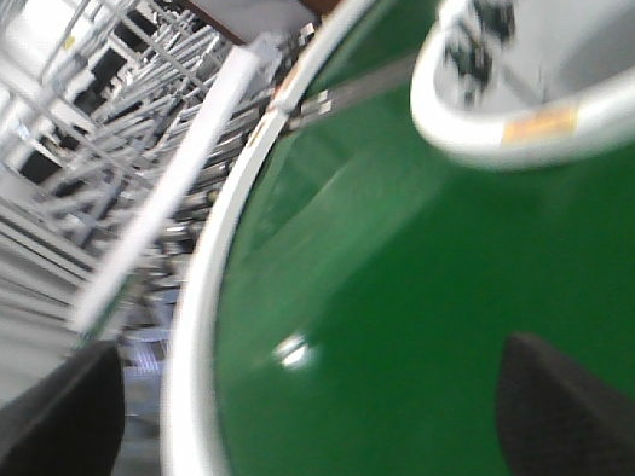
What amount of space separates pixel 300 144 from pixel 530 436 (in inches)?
43.51

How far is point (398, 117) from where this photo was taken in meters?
0.907

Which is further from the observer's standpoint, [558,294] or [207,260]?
[207,260]

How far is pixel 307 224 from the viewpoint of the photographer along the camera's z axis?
95.4 centimetres

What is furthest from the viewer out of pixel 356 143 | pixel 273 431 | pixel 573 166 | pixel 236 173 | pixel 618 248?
pixel 236 173

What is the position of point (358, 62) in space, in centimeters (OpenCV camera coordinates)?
(8.2, -35.4, 119.2)

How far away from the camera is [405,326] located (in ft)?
2.054

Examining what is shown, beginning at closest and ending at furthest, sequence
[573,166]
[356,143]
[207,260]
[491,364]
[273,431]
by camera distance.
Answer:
1. [491,364]
2. [573,166]
3. [273,431]
4. [356,143]
5. [207,260]

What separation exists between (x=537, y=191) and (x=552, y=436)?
0.517 m

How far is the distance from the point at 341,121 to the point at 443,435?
690mm

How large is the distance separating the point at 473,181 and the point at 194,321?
55.0 centimetres

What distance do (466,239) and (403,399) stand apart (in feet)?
0.578

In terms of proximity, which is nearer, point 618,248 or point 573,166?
point 618,248

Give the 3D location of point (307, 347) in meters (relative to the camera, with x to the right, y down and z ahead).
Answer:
(-0.013, 0.139, 0.757)

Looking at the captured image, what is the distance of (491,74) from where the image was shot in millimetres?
907

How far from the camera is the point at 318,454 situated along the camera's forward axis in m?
0.632

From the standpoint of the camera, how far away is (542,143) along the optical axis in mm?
598

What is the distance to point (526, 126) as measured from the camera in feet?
1.996

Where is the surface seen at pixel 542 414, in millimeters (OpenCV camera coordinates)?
(38, 30, 102)

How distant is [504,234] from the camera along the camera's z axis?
0.583 metres

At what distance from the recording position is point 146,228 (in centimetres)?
182.1

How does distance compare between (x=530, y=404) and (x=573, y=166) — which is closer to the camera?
(x=530, y=404)

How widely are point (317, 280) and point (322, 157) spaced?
312 mm
